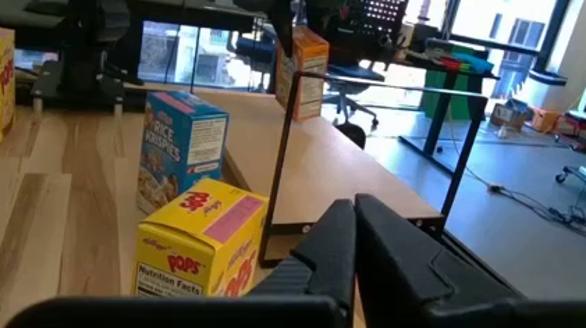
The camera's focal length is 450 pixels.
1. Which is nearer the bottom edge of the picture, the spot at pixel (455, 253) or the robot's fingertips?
the spot at pixel (455, 253)
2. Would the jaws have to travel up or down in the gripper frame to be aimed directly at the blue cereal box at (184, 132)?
down
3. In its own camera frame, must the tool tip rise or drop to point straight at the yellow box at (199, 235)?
down
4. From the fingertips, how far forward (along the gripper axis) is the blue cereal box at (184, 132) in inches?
10.8
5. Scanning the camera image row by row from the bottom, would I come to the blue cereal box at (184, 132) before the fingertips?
no
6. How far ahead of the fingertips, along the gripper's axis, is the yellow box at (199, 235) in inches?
3.6
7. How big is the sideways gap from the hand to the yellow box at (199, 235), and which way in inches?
left by 2.6
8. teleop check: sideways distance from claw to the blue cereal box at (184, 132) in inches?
left by 4.9
